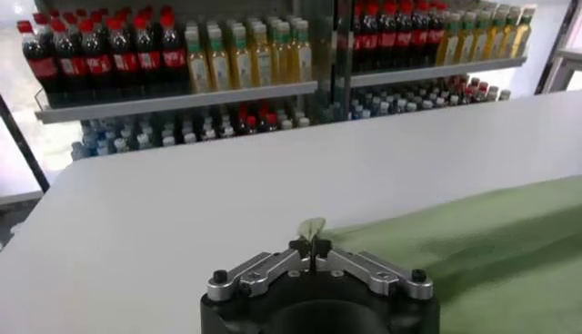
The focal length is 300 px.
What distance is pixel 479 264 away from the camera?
27.8 centimetres

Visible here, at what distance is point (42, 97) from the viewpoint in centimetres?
89.7

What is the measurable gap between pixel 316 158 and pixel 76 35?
834 millimetres

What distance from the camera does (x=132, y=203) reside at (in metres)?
0.383

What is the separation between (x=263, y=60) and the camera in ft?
3.298

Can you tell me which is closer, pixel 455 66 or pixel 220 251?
pixel 220 251

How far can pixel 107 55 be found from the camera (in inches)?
34.55

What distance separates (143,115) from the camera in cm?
114.1

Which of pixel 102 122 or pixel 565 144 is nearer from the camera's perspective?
pixel 565 144

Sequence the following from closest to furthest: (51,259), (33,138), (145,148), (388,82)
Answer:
1. (51,259)
2. (145,148)
3. (388,82)
4. (33,138)

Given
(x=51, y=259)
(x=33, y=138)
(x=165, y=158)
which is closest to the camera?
(x=51, y=259)

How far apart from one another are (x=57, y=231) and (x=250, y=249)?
22.8cm

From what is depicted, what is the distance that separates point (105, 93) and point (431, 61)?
3.923 ft

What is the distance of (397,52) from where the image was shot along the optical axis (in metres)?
1.140

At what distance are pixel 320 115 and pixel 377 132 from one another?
618 mm

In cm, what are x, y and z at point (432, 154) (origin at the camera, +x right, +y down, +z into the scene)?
(22.4, -2.7, 47.4)

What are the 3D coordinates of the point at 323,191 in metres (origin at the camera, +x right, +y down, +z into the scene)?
(0.042, 0.025, 0.398)

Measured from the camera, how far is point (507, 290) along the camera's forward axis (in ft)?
0.831

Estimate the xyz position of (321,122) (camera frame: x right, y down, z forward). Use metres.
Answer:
(0.115, -0.186, 1.142)

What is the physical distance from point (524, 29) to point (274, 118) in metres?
1.114

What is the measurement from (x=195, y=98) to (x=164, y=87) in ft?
0.342

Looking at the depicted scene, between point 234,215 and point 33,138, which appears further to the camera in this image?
point 33,138

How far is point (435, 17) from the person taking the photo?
1119 millimetres
